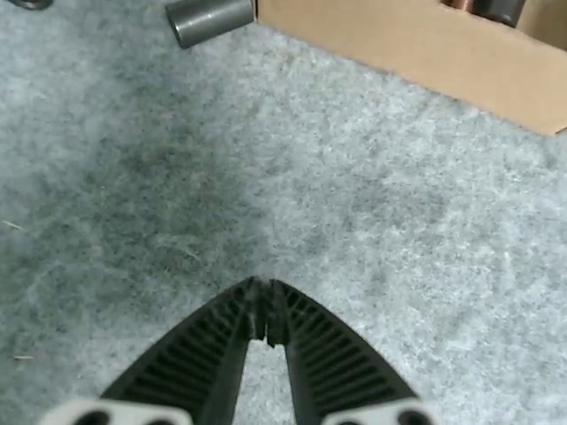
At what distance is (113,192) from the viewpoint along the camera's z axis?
0.16 m

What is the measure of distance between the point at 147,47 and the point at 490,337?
0.19 m

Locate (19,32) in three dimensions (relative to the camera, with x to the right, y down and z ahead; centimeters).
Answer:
(-11.8, -7.8, 17.1)

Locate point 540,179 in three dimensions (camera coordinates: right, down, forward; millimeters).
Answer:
(112, -15, 183)

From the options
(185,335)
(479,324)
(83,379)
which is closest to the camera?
(185,335)

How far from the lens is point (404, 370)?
15.8 cm

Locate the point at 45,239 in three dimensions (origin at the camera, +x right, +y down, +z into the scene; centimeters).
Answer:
(-9.5, 1.0, 15.4)

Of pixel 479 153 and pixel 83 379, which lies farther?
pixel 479 153

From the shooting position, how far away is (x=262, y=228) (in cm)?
16.3

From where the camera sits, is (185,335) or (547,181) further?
(547,181)

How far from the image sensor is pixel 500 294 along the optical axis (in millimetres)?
168

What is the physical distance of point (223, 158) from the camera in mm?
169

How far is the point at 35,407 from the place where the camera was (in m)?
0.14

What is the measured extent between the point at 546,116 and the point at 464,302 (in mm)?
88

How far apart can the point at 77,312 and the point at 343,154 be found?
0.401ft

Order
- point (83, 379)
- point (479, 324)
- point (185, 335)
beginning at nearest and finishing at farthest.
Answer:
point (185, 335)
point (83, 379)
point (479, 324)

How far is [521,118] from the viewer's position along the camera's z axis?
0.18 m

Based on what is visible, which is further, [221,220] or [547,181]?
[547,181]

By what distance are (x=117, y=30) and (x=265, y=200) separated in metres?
0.10

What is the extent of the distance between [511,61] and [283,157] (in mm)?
94

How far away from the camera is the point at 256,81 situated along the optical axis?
0.584 ft

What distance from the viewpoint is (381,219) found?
0.17 meters

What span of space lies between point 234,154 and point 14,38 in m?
0.11
